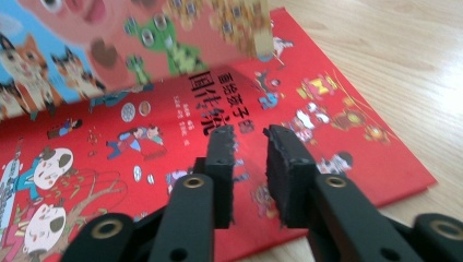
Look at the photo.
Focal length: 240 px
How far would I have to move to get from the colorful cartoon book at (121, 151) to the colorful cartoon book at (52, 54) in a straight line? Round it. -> approx. 0.06 m
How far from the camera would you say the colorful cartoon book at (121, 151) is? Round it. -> approx. 0.15 m
